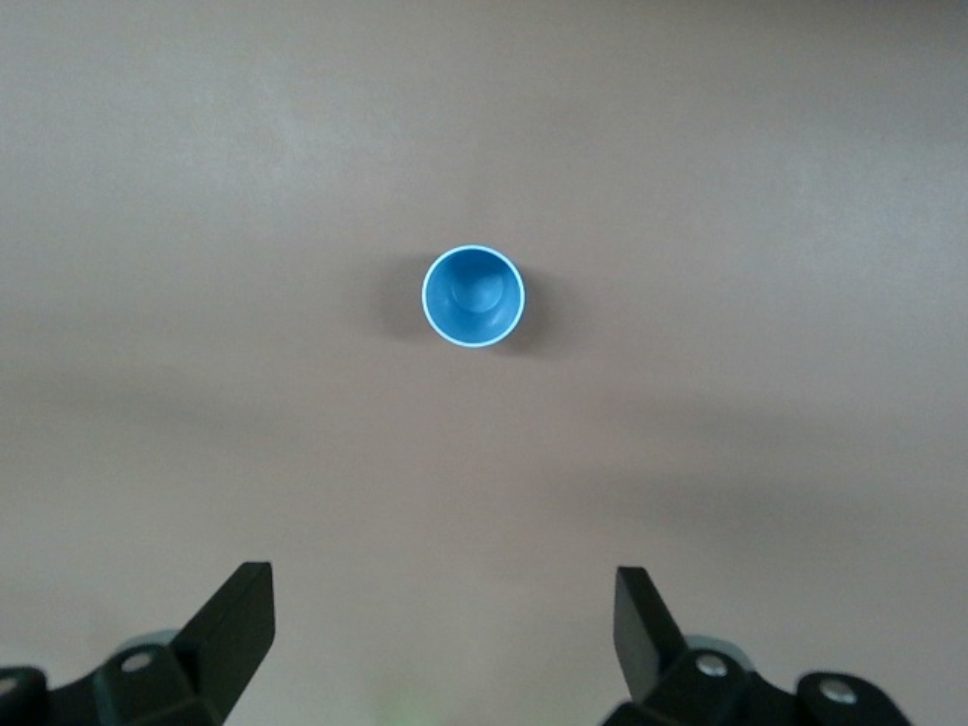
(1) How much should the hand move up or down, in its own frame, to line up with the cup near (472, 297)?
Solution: up 7.8 cm
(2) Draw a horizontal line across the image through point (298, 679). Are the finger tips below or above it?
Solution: above
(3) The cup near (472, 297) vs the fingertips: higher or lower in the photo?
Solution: higher
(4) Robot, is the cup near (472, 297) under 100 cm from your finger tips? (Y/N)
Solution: Y
